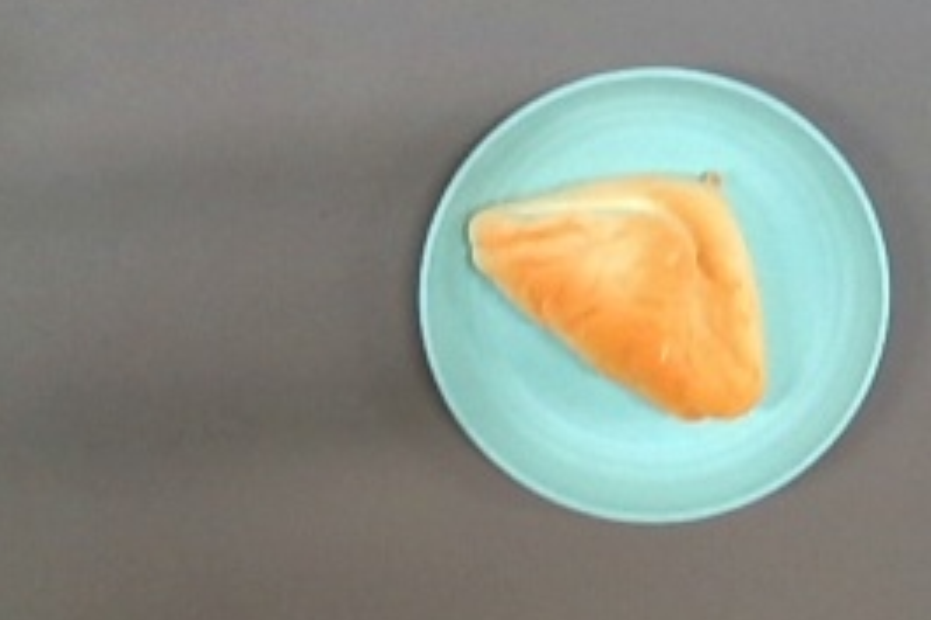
Edge to edge, the green plate spans 0.200 m.
The green plate appears at a camera distance of 0.595 m.
